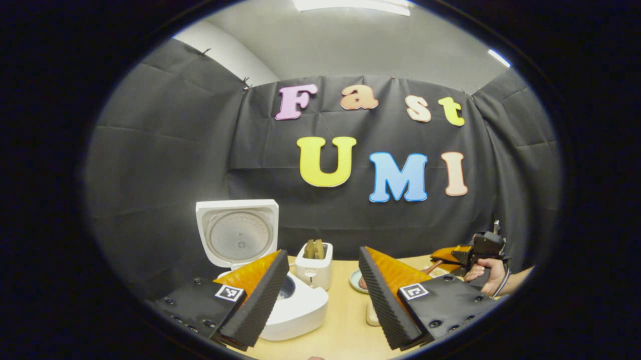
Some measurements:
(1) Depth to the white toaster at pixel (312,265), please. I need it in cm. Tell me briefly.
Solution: Close to 50.3 cm.
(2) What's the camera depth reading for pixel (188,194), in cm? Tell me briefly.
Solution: 66.9 cm, roughly.
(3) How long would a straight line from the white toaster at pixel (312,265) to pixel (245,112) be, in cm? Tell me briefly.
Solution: They're about 122.8 cm apart.
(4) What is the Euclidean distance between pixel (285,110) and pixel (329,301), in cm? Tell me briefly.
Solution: About 125.2 cm.
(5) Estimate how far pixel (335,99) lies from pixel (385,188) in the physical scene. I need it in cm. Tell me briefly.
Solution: Approximately 74.5 cm.
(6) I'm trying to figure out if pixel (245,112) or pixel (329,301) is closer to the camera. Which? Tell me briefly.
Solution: Pixel (329,301) is closer.
